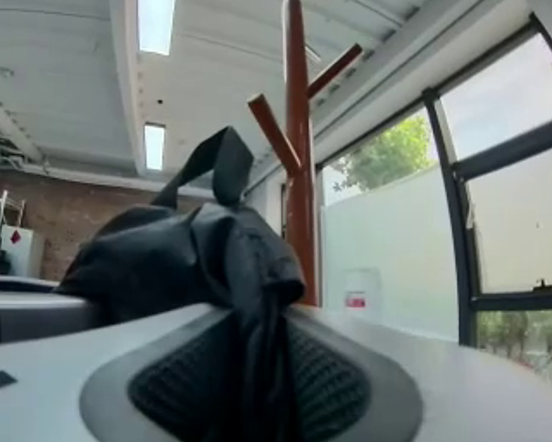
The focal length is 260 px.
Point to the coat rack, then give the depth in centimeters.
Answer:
(297,145), 27.6 centimeters

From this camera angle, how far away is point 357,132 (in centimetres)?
254.1

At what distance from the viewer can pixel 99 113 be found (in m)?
2.428

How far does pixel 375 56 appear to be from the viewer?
5.900 feet

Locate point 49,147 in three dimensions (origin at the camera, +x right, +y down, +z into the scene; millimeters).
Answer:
(-3596, -1020, 3162)

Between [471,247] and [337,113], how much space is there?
166.6 centimetres

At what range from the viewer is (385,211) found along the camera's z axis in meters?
2.284

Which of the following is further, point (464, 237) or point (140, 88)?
point (140, 88)

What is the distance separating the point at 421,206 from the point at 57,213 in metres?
5.119

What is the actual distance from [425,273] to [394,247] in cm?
37.2

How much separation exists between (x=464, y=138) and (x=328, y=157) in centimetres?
176.0

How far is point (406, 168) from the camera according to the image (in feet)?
6.878

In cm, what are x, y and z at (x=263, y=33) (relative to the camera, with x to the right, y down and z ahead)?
(-8.5, -139.1, 162.6)

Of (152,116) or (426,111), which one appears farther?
(152,116)

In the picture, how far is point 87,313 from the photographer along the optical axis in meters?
0.126

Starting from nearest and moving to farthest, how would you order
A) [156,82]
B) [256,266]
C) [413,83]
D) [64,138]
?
[256,266]
[413,83]
[156,82]
[64,138]

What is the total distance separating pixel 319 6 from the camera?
139.2cm

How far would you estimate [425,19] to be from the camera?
4.310ft
